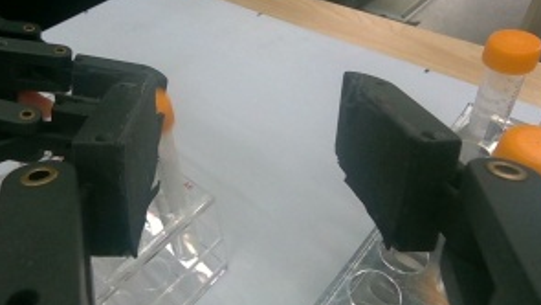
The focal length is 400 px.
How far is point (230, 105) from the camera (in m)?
0.36
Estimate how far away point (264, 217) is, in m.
0.27
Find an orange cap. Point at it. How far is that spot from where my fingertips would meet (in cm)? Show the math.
Where the fingertips would meet: pixel (251, 131), depth ≈ 11.2 cm
Orange cap: pixel (512, 50), depth ≈ 17.1 cm
Forward = object depth - fingertip depth = 17.1 - 11.2 = 5.9 cm
Right of the fingertips ≈ 11.8 cm
Down from the fingertips ≈ -3.1 cm
Distance = √(forward² + right² + down²) = √(5.9² + 11.8² + (-3.1)²) = 13.6 cm
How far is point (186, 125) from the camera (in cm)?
34.5
